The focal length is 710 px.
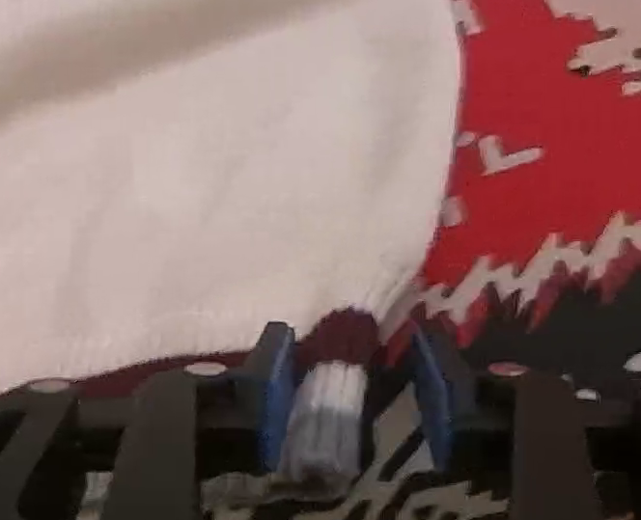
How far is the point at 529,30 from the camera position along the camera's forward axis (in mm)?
239

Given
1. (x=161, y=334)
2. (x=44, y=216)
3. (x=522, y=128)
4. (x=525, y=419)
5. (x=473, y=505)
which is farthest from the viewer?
(x=44, y=216)

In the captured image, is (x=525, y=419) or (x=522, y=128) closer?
(x=525, y=419)

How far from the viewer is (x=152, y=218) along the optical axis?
23.5 cm

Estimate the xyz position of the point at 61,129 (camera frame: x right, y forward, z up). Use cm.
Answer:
(-11.1, 28.7, 5.3)

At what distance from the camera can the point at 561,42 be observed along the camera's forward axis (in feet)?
0.753

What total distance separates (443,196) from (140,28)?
170 millimetres

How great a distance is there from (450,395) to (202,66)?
0.710 feet

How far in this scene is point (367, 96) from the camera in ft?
0.769

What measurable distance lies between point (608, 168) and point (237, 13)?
0.168 m

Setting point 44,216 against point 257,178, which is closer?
point 257,178

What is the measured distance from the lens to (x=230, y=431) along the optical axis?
9.1cm

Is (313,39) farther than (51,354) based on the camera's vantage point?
Yes

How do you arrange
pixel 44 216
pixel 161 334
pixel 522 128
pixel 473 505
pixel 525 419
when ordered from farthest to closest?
1. pixel 44 216
2. pixel 522 128
3. pixel 161 334
4. pixel 473 505
5. pixel 525 419

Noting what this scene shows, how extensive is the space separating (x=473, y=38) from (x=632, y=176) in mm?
87

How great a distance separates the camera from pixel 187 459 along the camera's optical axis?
7.5 cm

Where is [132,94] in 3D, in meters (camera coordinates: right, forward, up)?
(-0.078, 0.285, 0.067)

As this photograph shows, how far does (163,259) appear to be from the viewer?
22.1 cm

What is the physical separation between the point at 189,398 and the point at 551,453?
0.144ft

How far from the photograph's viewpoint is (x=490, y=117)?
220 mm

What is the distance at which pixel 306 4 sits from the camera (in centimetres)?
27.7

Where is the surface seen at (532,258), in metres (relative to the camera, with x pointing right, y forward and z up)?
(0.056, 0.185, 0.000)

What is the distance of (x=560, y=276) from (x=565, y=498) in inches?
4.75
